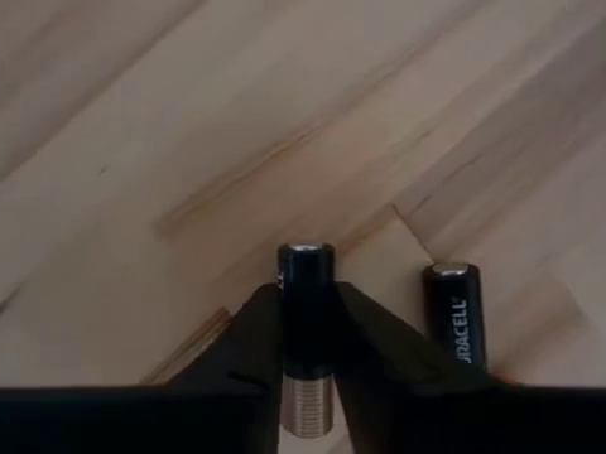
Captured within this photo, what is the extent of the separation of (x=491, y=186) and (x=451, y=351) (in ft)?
0.138

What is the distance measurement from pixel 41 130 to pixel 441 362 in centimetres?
9.2

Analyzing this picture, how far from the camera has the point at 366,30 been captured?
0.309 feet

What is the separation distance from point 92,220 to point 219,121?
3.7 centimetres

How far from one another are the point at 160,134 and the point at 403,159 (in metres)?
0.057

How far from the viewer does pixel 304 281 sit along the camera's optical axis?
9.6 centimetres

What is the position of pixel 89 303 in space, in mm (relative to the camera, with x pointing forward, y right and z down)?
(92, -51, 18)

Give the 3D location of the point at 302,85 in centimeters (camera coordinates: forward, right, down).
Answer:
(9.3, 0.0, -3.2)

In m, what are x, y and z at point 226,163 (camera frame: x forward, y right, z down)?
(0.093, -0.018, -0.015)

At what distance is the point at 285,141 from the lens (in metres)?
0.095

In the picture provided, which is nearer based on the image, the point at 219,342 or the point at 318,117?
the point at 219,342

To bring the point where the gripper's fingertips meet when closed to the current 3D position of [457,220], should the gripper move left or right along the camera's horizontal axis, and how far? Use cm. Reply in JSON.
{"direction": "right", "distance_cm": 3.8}

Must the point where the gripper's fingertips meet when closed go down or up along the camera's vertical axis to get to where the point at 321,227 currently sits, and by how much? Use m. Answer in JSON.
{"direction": "up", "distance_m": 0.020}

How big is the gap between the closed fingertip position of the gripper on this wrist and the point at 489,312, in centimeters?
4.9

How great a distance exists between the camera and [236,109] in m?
0.091

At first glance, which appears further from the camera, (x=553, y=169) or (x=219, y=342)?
(x=553, y=169)

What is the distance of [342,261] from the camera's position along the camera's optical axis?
0.102 meters

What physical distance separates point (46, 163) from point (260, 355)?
0.064m

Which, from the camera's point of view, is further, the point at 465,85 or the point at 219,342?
the point at 465,85

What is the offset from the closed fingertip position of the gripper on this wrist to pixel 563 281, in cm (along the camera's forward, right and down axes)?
(0.4, 6.9, -0.5)

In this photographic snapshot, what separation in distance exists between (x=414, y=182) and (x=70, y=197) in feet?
0.265

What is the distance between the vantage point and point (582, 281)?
115mm

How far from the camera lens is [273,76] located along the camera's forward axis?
0.092 metres

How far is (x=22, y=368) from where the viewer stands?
9.2cm

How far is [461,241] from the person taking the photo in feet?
0.351
